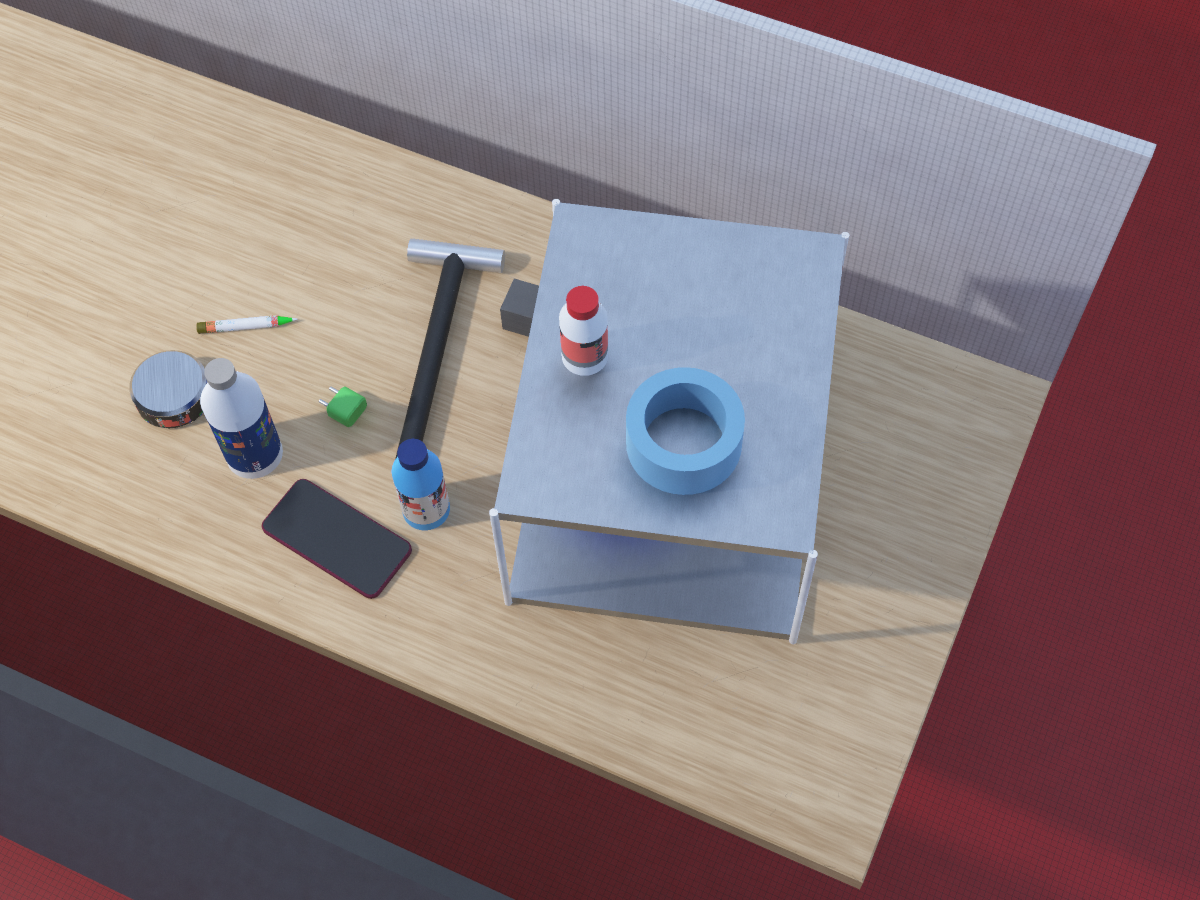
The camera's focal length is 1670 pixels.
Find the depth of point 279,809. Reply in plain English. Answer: Looks like 1.37 meters.
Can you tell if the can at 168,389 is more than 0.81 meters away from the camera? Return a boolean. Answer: true
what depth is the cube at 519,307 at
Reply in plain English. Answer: Looks like 1.86 meters.
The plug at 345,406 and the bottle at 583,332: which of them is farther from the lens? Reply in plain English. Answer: The plug.
